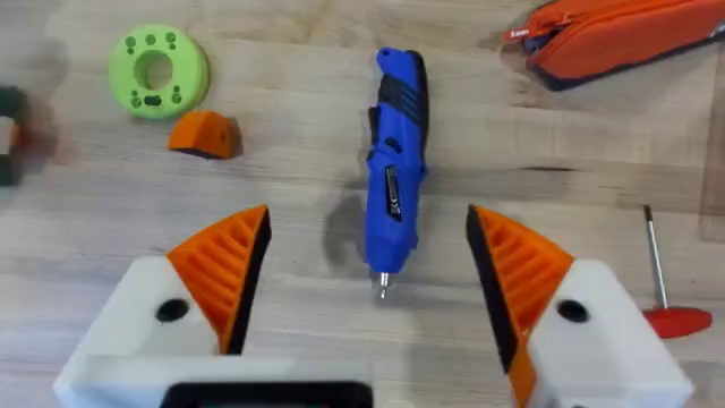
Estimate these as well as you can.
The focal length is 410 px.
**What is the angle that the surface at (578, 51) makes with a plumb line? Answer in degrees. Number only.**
22

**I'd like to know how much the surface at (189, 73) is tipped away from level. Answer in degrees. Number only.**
2

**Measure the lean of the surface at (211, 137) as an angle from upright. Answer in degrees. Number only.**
2

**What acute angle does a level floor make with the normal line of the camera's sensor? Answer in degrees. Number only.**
88

